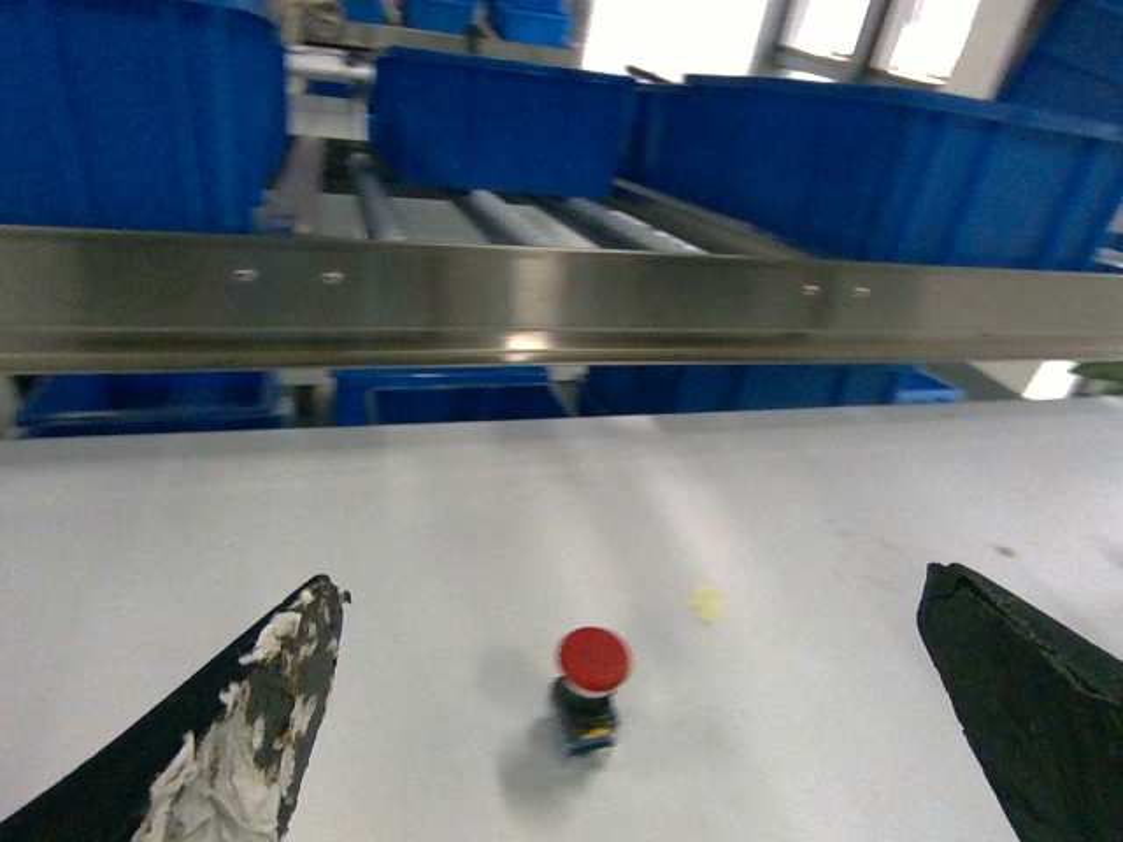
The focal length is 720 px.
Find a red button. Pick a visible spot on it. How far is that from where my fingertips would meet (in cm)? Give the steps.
Where the fingertips would meet: at (641, 599), depth ~ 10.0 cm
Red button: at (593, 658), depth ~ 35.8 cm
Ahead = object depth - fingertip depth = 35.8 - 10.0 = 25.8 cm
Right of the fingertips ~ -0.1 cm
Down from the fingertips ~ 8.9 cm
Straight-line distance = sqrt(ahead**2 + right**2 + down**2) = sqrt(25.8**2 + (-0.1)**2 + 8.9**2) = 27.3 cm
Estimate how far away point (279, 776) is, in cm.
8.3
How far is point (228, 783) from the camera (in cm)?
7.3
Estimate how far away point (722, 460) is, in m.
0.661
